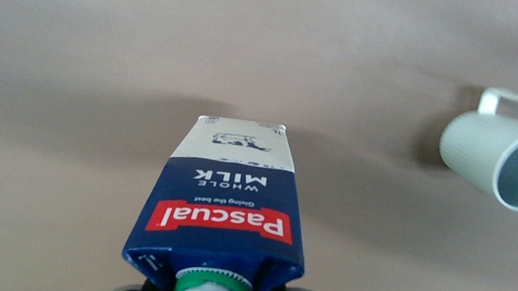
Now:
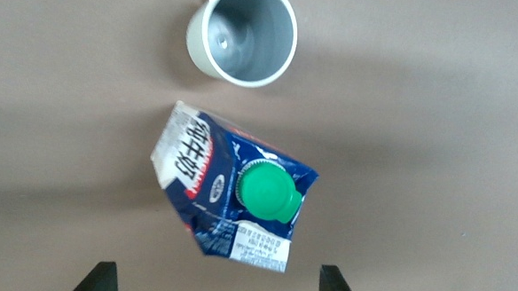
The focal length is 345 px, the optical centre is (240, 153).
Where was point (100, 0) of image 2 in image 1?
[390, 92]
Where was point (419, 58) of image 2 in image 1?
out of view
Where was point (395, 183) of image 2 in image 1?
out of view
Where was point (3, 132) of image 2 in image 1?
hidden
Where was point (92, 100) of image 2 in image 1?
[351, 165]
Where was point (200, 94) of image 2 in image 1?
[436, 180]
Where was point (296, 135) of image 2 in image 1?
[499, 230]
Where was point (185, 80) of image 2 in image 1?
[428, 166]
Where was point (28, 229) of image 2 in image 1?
hidden
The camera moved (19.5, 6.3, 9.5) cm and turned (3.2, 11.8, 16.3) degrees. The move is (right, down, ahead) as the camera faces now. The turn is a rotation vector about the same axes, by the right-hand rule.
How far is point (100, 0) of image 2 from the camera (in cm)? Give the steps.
Match in image 1: (390, 92)
Lens distortion: small
With the camera's turn undone = (390, 92) rotated by (-3.2, -11.8, -16.3) degrees = (293, 87)
Parallax in x = 293 - 100 = 193 px
Pixels from centre = 293 - 240 = 53 px
Depth = (focal length × move right - pixels from centre × move ahead) / parallax = (345 × 19.5 - 53 × 9.5) / 193 = (6727.5 - 503.5) / 193 = 6224 / 193 = 32.2 cm
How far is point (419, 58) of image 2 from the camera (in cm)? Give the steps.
Match in image 1: out of view, so can't triangulate
Estimated depth ≈ 44.1 cm
